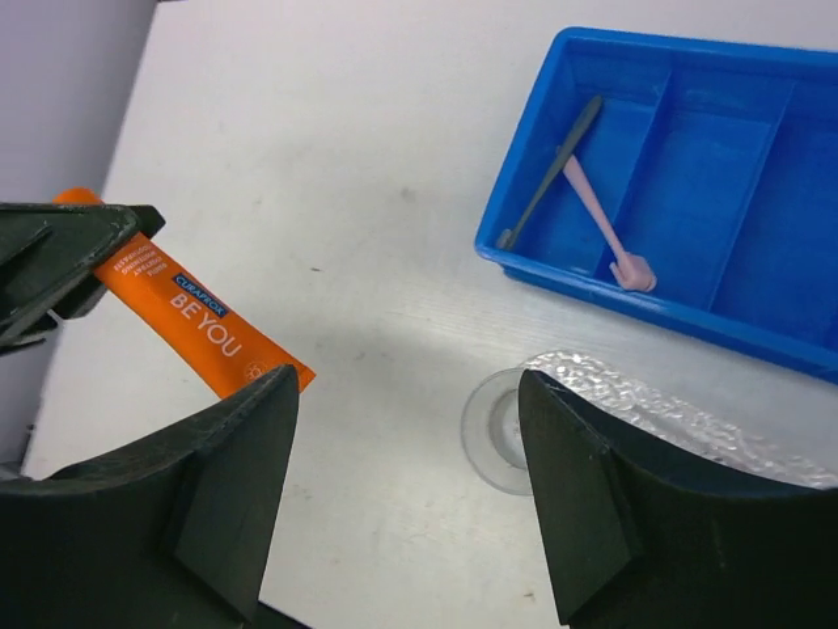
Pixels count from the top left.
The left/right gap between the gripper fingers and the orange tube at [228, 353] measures 9.0 cm left.
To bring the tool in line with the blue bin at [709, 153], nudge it right.
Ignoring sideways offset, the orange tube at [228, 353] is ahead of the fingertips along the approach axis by 6.8 cm.
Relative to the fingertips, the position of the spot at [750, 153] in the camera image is higher.
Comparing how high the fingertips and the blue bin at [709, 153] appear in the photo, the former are lower.
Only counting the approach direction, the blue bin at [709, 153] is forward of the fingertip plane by 29.2 cm.
